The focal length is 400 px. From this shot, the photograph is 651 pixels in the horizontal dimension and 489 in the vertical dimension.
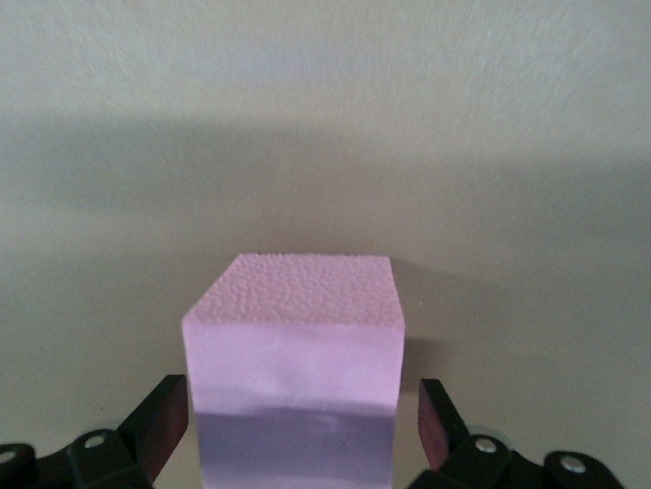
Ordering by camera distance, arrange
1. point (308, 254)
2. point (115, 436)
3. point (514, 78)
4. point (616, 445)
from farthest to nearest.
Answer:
1. point (616, 445)
2. point (308, 254)
3. point (514, 78)
4. point (115, 436)

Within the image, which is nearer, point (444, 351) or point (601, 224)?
point (601, 224)

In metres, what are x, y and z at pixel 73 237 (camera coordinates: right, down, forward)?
(-0.105, -0.005, 0.162)

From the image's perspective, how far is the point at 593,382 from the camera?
168 millimetres

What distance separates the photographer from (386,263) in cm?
14.6

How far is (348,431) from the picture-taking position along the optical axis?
4.33 inches

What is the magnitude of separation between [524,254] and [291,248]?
90 mm

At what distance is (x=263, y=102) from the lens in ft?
0.46

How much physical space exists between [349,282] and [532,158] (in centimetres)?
7.9

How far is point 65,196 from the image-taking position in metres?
0.16

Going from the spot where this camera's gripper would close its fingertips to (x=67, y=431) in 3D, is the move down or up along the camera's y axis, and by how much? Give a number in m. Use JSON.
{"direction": "down", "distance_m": 0.030}

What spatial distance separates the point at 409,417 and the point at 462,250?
83 millimetres

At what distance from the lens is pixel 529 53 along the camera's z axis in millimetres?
128

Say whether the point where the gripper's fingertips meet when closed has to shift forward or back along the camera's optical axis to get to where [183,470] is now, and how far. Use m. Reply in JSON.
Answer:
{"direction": "forward", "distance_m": 0.037}

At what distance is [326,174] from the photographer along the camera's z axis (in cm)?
14.6

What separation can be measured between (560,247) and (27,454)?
0.585 feet

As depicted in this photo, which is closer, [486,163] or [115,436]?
[115,436]

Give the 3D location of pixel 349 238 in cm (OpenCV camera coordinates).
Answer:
(0.8, -0.4, 15.4)

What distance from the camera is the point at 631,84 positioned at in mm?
129

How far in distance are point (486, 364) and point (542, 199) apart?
7.3 centimetres

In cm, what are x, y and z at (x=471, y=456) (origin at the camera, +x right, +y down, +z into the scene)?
(3.7, 5.3, 10.0)

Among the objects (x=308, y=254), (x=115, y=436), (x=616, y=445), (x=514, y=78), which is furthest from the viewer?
(x=616, y=445)

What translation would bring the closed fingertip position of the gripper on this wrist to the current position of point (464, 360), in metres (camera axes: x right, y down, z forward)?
(0.069, -0.015, 0.004)

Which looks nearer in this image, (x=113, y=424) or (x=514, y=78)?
(x=514, y=78)

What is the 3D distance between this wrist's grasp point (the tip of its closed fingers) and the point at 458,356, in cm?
6.8

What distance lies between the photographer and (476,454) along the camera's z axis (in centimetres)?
10.1

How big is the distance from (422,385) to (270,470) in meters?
0.06
